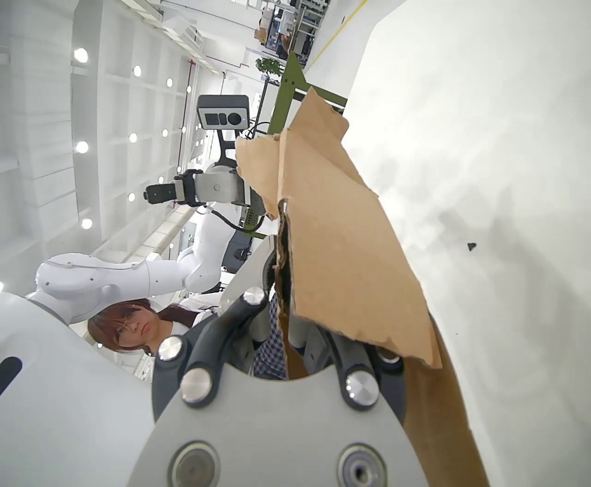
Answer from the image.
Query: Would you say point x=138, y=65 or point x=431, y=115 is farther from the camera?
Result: point x=138, y=65
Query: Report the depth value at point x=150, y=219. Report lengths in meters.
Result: 5.88 meters
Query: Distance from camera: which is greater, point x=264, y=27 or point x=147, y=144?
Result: point x=147, y=144
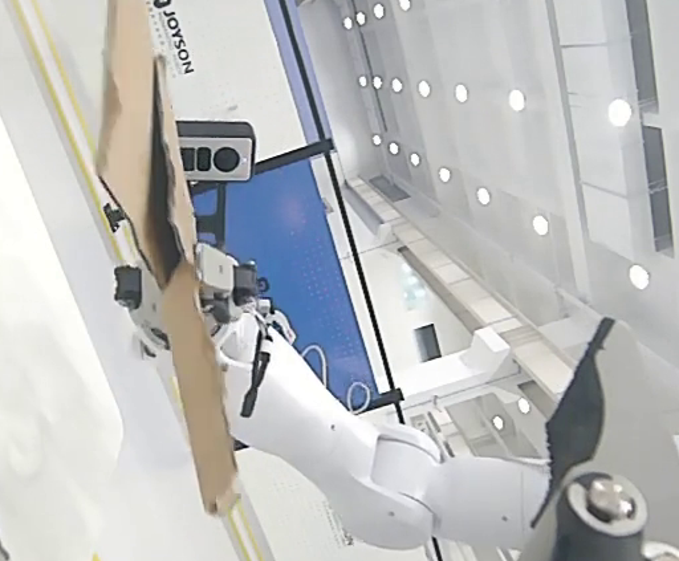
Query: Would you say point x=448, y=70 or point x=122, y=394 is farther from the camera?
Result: point x=448, y=70
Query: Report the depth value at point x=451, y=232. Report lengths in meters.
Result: 7.67 meters
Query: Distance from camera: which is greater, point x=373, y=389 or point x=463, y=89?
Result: point x=463, y=89
